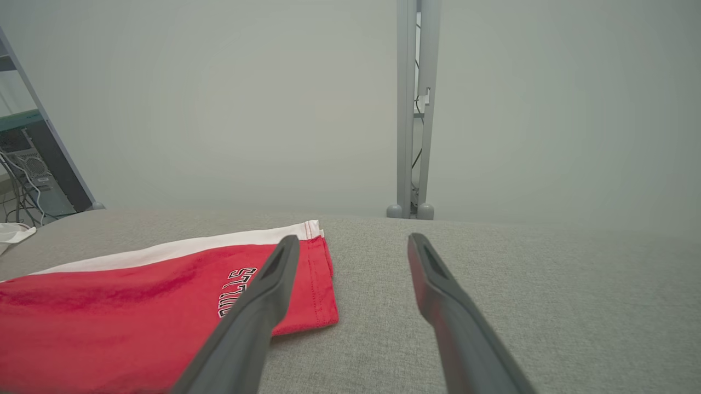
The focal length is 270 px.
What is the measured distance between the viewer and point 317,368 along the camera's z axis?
0.190 meters

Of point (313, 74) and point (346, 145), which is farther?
point (346, 145)

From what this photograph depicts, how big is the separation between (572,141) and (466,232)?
0.396 metres

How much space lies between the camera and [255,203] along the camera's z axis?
0.757m

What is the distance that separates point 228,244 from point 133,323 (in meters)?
0.110

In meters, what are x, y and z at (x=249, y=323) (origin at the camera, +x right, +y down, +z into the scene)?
(-0.026, 0.027, 0.068)

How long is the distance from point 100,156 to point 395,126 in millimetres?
858

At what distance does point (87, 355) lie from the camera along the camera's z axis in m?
0.187

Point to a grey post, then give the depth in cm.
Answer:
[413,109], 57.4 cm

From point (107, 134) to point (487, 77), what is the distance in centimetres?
96.7

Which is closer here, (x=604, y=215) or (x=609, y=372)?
(x=609, y=372)

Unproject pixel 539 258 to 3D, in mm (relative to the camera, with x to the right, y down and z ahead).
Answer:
(204, 42, 287)

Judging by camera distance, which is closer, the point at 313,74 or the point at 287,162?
the point at 313,74

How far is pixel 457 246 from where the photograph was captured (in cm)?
31.4

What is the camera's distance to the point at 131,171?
78.3cm

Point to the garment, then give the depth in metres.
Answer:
(136, 296), 0.239 metres

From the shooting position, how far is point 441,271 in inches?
3.39

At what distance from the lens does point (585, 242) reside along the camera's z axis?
0.310m

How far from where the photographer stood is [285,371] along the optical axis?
7.48 inches
